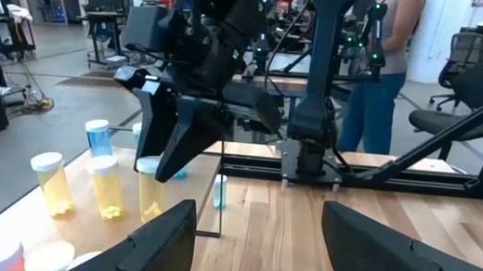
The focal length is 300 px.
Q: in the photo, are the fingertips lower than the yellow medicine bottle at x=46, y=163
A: Yes.
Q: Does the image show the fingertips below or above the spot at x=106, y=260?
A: The fingertips appear above the spot at x=106, y=260 in the image.
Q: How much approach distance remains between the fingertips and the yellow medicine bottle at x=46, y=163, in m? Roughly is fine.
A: 0.16 m from the fingertips.
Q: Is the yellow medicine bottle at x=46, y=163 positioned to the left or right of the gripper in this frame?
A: My answer: left.
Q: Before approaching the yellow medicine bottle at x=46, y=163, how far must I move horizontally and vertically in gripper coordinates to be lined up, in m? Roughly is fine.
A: It's 0.19 m to the left and 0.04 m down.
